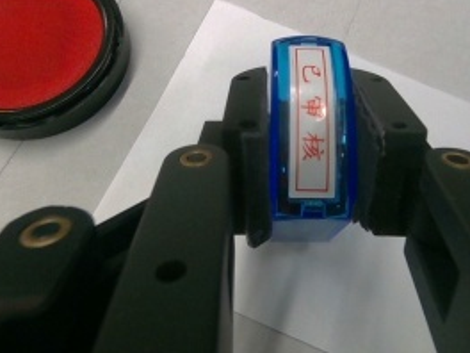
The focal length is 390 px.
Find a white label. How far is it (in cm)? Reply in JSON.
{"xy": [312, 161], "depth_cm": 9.7}
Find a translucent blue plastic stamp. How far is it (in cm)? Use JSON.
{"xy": [312, 125], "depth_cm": 9.7}
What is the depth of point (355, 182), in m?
0.098
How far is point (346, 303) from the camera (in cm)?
12.7
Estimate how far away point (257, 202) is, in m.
0.091
